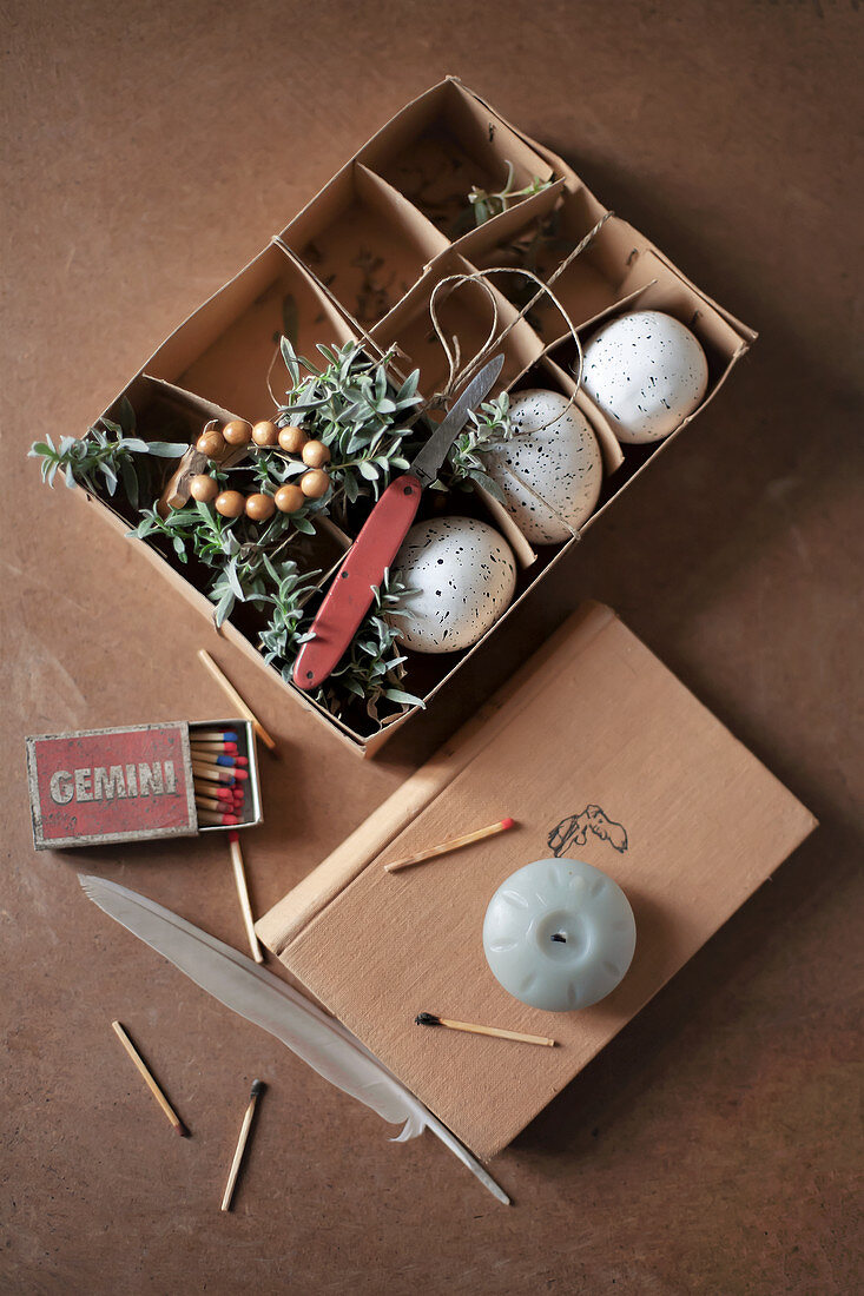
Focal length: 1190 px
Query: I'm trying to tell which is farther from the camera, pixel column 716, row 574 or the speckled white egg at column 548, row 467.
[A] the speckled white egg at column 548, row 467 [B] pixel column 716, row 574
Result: [B] pixel column 716, row 574
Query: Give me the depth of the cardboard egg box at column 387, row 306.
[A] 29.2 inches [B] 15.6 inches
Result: [B] 15.6 inches
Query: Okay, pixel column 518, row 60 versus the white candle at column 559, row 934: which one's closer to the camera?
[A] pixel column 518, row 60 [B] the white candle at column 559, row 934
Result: [B] the white candle at column 559, row 934
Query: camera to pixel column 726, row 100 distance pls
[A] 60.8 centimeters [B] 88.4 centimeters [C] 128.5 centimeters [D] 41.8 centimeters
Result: [D] 41.8 centimeters
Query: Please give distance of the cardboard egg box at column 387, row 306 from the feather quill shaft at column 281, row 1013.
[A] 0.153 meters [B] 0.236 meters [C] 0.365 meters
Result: [B] 0.236 meters
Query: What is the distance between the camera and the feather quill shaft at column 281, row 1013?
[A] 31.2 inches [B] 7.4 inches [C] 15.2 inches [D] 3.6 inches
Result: [C] 15.2 inches
